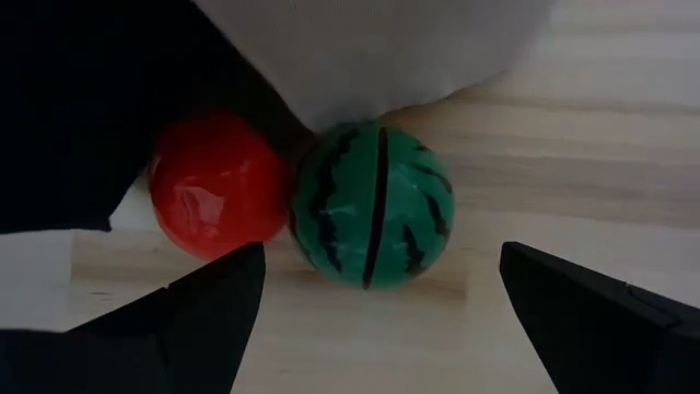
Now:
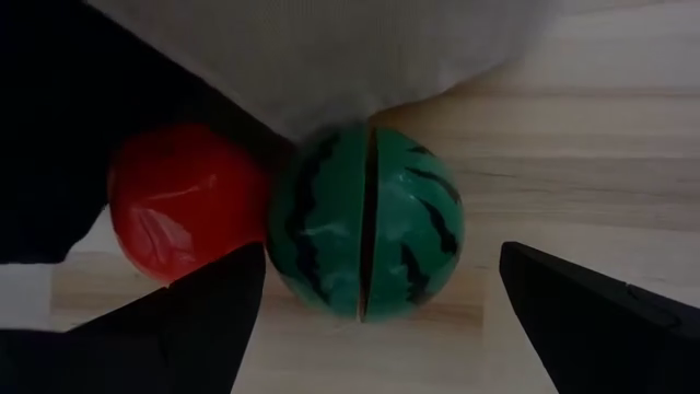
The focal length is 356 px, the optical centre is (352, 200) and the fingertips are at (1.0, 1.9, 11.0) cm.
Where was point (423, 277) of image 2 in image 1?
[419, 252]
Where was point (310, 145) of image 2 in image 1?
[330, 137]
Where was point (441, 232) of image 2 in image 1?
[435, 218]
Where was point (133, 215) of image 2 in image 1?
[176, 192]
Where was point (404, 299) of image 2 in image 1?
[402, 270]
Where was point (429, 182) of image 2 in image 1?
[429, 177]
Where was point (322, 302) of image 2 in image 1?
[334, 270]
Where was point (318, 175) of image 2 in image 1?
[338, 164]
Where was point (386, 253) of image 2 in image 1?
[391, 232]
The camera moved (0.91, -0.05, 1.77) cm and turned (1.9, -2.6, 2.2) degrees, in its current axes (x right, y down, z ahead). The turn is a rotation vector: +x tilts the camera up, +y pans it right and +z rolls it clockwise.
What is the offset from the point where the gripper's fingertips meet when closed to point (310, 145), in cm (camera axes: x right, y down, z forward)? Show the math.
Match in image 1: (330, 137)
Lens distortion: small
Without the rotation = (330, 137) rotated by (-1.9, 2.6, -2.2) degrees = (344, 150)
Shift in x = 344 − 310 = 34 px
Pixels from centre = 344 − 352 = -8 px
Depth = (focal length × move right − pixels from centre × move ahead) ÷ shift = (356 × 0.91 − (-8) × 1.77) ÷ 34 = (323.96 − (-14.16)) ÷ 34 = 338.12 ÷ 34 = 9.9 cm
Right of the camera = (x − centre x) × depth ÷ focal length = (310 − 352) × 9.9 ÷ 356 = -1.2 cm
Down from the camera = (y − centre y) × depth ÷ focal length = (145 − 200) × 9.9 ÷ 356 = -1.5 cm
Offset = (right, down, depth) − fingertips = (-1.2, -1.5, 9.9) − (1.0, 1.9, 11.0) = (-2.2, -3.4, -1.1) cm
Between the fingers? no
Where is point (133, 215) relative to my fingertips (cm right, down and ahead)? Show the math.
Match in image 1: (176, 192)
Lens distortion: small
Without the rotation = (176, 192) rotated by (-1.9, 2.6, -2.2) degrees = (196, 210)
Shift in x = 196 − 133 = 63 px
Pixels from centre = 196 − 352 = -156 px
Depth = (focal length × move right − pixels from centre × move ahead) ÷ shift = (356 × 0.91 − (-156) × 1.77) ÷ 63 = (323.96 − (-276.12)) ÷ 63 = 600.08 ÷ 63 = 9.5 cm
Right of the camera = (x − centre x) × depth ÷ focal length = (133 − 352) × 9.5 ÷ 356 = -5.8 cm
Down from the camera = (y − centre y) × depth ÷ focal length = (215 − 200) × 9.5 ÷ 356 = 0.4 cm
Offset = (right, down, depth) − fingertips = (-5.8, 0.4, 9.5) − (1.0, 1.9, 11.0) = (-6.8, -1.5, -1.5) cm
Between the fingers? no
